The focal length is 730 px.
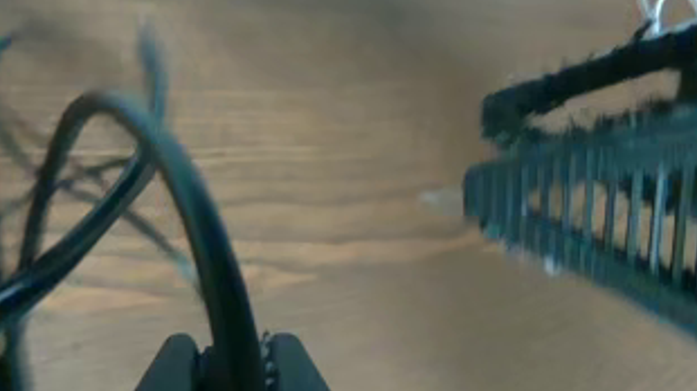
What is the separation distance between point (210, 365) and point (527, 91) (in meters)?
0.190

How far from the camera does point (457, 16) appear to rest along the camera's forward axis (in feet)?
2.043

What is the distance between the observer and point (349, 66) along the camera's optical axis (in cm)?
53.9

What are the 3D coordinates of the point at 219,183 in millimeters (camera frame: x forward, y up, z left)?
(453, 8, 82)

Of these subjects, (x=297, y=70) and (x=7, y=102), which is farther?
(x=297, y=70)

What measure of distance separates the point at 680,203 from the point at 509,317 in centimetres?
40.8

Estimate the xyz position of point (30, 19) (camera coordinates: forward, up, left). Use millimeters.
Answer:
(401, 103, 188)

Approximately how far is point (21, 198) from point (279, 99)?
0.188m

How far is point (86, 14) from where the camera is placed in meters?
0.424

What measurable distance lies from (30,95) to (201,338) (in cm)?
17.1

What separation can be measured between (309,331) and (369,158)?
133 millimetres

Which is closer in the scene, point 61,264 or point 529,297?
point 61,264

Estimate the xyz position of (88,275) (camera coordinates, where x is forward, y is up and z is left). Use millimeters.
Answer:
(392, -44, 143)

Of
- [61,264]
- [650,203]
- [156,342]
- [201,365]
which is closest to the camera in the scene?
[201,365]

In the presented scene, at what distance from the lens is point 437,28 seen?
0.605 m

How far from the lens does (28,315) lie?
0.368 m

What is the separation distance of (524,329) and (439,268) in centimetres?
8.6

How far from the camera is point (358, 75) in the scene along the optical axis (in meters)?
0.543

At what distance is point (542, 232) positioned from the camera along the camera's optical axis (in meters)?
0.185

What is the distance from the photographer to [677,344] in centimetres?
68.1

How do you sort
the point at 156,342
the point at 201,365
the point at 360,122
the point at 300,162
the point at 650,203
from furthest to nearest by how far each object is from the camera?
the point at 360,122, the point at 300,162, the point at 156,342, the point at 650,203, the point at 201,365

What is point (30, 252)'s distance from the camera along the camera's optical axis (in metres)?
0.372
